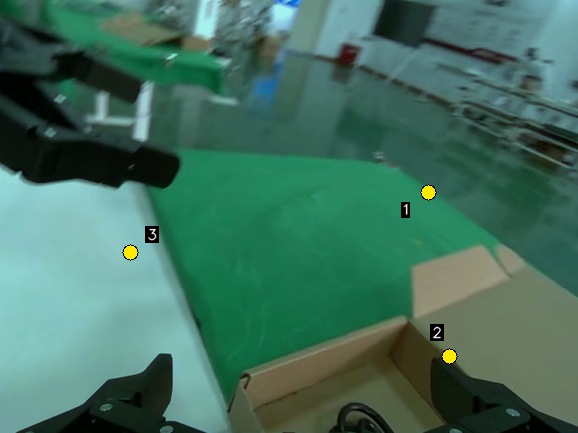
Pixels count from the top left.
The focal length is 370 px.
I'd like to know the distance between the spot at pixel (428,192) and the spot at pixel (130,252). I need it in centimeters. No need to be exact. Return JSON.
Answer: {"estimate_cm": 63}
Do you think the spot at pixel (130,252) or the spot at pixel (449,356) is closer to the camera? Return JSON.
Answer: {"estimate": "spot at pixel (449,356)"}
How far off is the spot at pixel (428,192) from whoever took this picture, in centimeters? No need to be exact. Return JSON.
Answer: {"estimate_cm": 81}
